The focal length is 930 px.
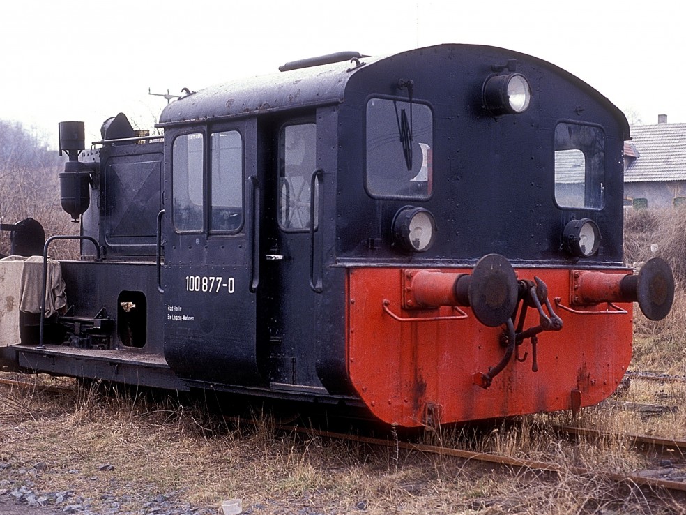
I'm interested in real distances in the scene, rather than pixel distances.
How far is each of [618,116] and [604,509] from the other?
3862 millimetres

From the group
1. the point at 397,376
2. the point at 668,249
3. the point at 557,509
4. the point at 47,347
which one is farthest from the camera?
the point at 668,249

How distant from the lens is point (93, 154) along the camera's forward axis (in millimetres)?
10261

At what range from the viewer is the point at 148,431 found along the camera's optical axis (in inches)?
316

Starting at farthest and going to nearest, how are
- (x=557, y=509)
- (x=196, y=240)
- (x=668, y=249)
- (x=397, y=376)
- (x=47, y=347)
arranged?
(x=668, y=249)
(x=47, y=347)
(x=196, y=240)
(x=397, y=376)
(x=557, y=509)

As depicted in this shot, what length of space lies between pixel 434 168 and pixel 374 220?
697mm

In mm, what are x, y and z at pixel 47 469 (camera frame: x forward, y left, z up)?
(7094, 2258, -1614)

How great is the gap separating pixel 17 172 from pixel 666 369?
16430mm

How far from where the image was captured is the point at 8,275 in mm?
9801

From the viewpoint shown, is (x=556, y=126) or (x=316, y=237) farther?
(x=556, y=126)

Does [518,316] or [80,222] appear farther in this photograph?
[80,222]

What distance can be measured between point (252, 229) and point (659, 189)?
104 feet

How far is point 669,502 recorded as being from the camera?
5.30 m

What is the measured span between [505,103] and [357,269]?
182 cm

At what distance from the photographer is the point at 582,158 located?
25.5 feet

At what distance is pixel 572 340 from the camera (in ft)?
23.9

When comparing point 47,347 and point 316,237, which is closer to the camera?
point 316,237

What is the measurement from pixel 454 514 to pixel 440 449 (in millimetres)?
1120

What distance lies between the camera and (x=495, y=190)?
703 centimetres

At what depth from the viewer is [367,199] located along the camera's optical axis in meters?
6.26

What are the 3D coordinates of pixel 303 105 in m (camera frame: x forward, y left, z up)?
(6.36, 0.27, 1.03)

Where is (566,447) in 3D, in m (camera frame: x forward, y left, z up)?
(6.67, -1.59, -1.35)

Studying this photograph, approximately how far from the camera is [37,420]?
8.82 meters
